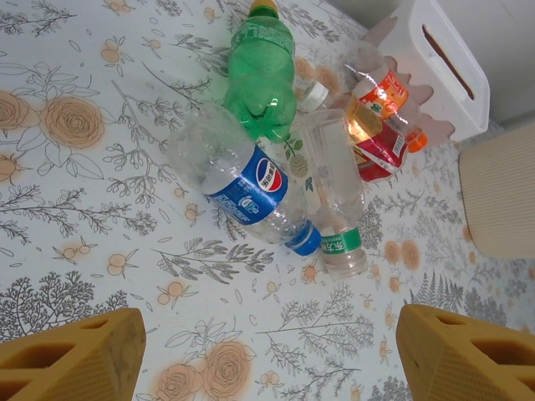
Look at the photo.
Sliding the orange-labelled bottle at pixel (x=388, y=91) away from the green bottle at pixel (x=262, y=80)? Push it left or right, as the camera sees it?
right

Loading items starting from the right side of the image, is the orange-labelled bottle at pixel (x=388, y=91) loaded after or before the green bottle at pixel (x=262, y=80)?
before

